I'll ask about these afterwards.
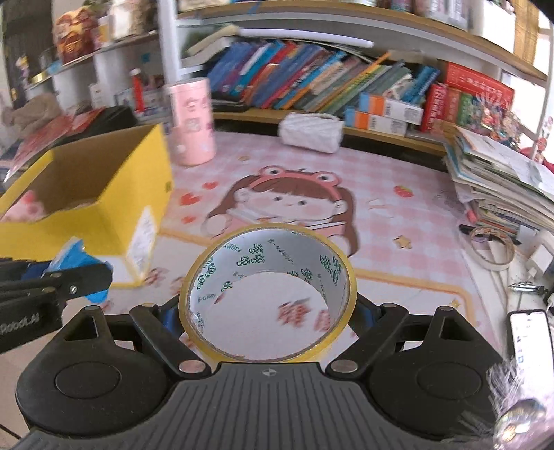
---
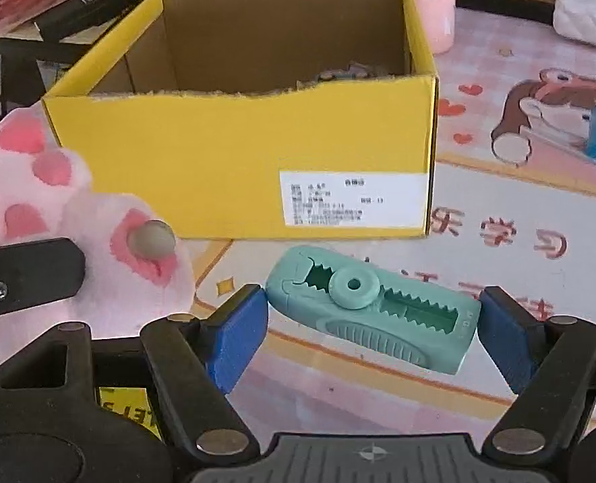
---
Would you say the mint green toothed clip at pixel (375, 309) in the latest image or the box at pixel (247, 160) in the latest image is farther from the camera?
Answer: The box
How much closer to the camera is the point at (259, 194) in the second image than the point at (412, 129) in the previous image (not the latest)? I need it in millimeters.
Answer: 201 mm
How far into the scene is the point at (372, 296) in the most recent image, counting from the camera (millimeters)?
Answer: 133 mm
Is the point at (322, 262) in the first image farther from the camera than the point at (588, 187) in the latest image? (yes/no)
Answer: No
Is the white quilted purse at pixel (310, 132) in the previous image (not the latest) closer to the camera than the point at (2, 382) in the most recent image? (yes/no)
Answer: No
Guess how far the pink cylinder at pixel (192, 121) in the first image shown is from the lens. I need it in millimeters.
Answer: 419 mm
